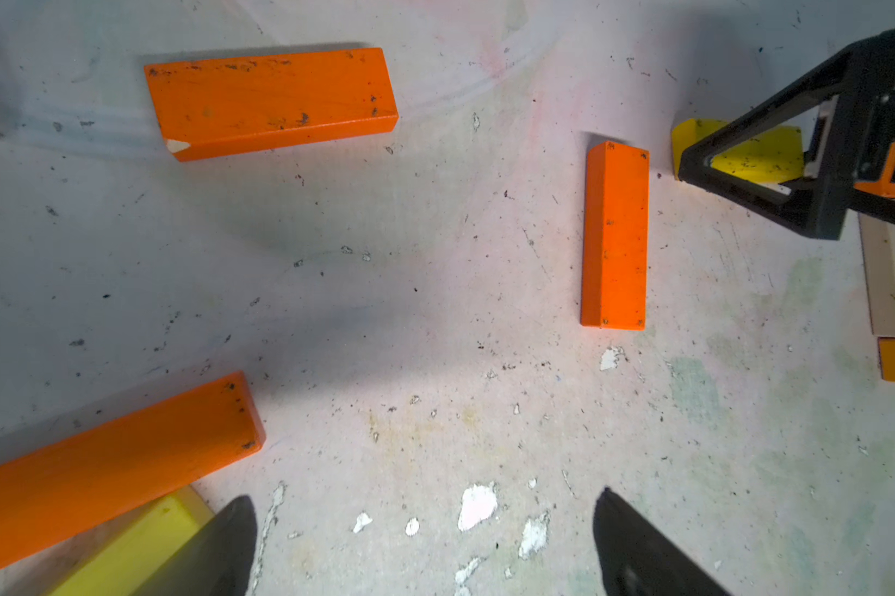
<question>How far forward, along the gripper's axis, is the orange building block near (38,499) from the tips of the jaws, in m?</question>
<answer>Roughly 0.015 meters</answer>
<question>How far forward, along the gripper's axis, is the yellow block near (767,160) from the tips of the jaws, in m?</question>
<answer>Roughly 0.144 meters</answer>
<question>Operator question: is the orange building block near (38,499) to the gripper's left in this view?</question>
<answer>Yes</answer>
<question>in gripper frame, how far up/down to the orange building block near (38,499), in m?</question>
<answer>Down 0.021 meters</answer>
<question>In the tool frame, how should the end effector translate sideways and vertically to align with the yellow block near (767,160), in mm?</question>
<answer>Right 185 millimeters; up 59 millimeters</answer>
